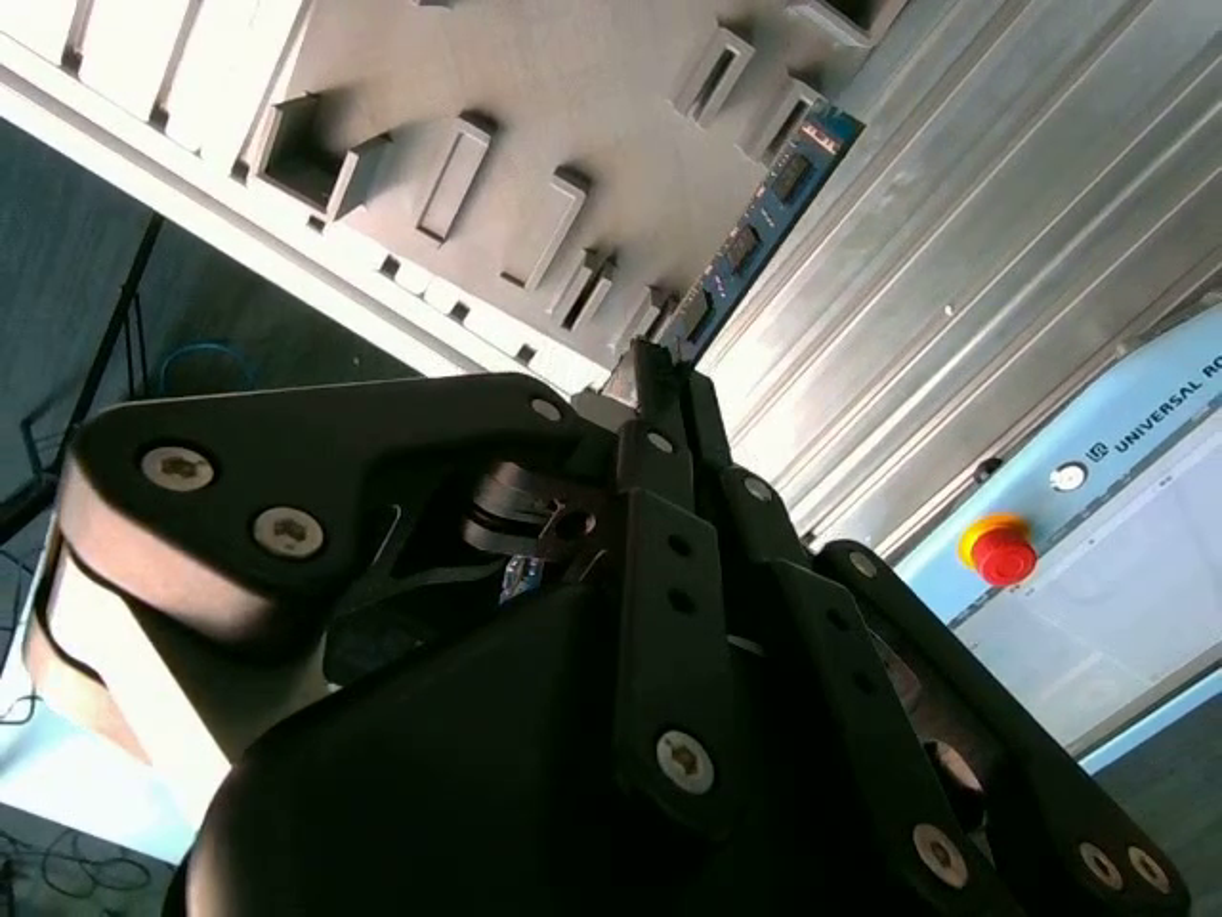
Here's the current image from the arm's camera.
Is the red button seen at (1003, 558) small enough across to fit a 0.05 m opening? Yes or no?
yes
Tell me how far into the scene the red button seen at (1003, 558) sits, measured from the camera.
It's 37.7 cm away.
